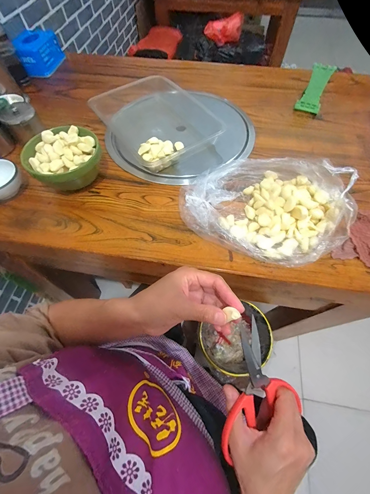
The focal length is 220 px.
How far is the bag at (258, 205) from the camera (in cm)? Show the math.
Endpoints: (179, 209), (357, 214)
Actual size ≈ 34.6 cm
Size in the image = √((357 − 179)² + (214 − 209)²) = 178 px
Depth = focal length × actual size / size in the image = 220 × 34.6 / 178 = 42.8 cm
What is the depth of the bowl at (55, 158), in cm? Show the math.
Endpoints: (20, 157), (101, 157)
Actual size ≈ 17.1 cm
Size in the image = 101 − 20 = 81 px
Depth = focal length × actual size / size in the image = 220 × 17.1 / 81 = 46.4 cm
